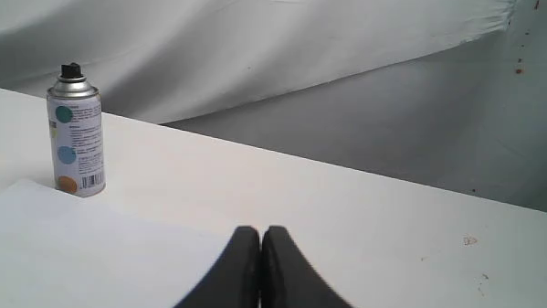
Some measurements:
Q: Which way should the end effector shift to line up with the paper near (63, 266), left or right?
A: Left.
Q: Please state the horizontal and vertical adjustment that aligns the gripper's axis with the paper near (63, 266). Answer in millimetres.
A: Left: 182 millimetres / down: 180 millimetres.
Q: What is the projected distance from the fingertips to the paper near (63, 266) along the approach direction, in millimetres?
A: ~274 millimetres.
